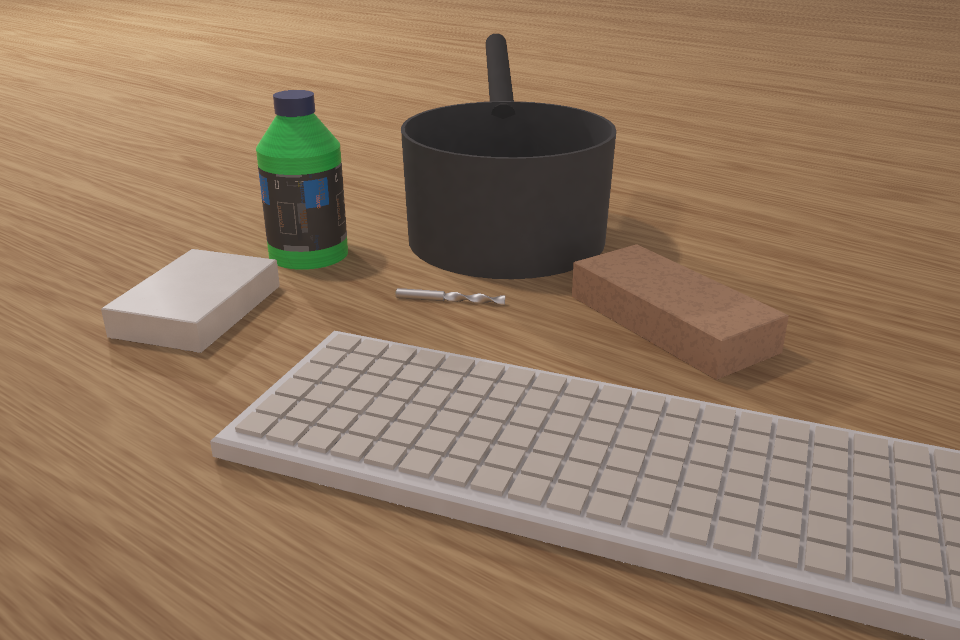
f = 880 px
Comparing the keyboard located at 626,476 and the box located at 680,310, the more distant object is the box.
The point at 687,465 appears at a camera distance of 17.2 in.
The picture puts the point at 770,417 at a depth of 18.5 in.
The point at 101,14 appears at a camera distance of 72.5 in.
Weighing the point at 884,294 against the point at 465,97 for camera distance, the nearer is the point at 884,294.
